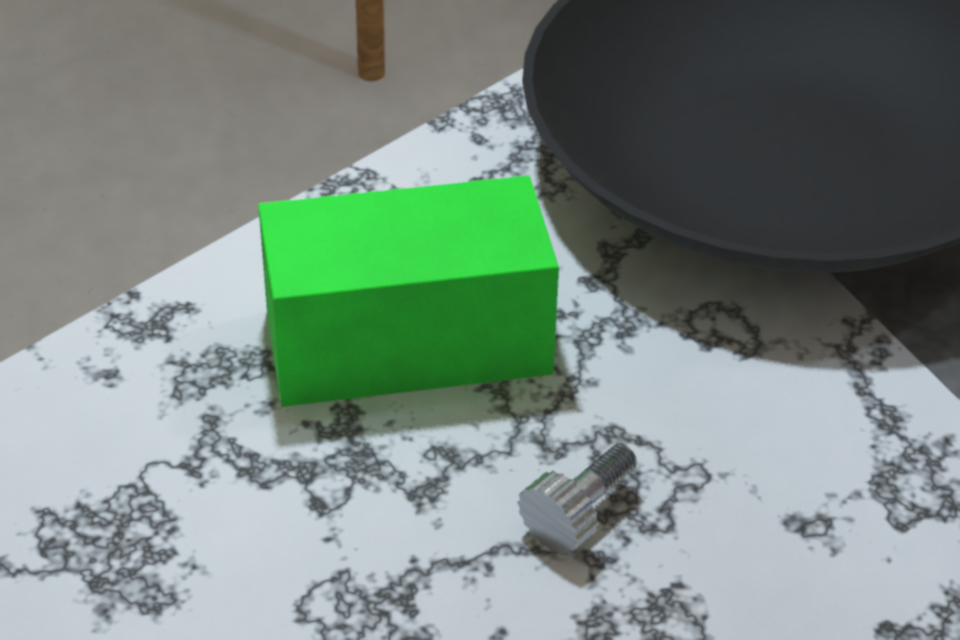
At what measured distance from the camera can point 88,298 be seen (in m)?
1.77

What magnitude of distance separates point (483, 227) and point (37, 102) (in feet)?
5.09

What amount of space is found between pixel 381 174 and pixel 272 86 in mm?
1447

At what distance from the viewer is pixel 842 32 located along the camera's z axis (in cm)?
62.3

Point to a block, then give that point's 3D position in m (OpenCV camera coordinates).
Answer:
(408, 289), at (-0.018, -0.008, 0.497)

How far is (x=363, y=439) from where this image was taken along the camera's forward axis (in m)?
0.51

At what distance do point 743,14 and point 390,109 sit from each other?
1.37m

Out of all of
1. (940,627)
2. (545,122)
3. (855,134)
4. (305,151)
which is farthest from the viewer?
(305,151)

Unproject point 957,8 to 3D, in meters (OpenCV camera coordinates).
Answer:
(0.147, -0.096, 0.608)

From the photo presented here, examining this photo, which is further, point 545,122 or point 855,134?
point 855,134

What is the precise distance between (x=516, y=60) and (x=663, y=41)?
4.729 ft

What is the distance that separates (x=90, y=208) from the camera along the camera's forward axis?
186.6 cm

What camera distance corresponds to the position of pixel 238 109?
1981 millimetres

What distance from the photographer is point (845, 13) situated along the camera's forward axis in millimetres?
624

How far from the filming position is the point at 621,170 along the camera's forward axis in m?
0.58

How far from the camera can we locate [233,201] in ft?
6.16

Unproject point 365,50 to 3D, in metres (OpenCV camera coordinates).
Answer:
(-0.115, -0.271, 1.994)

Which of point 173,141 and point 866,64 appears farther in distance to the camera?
point 173,141
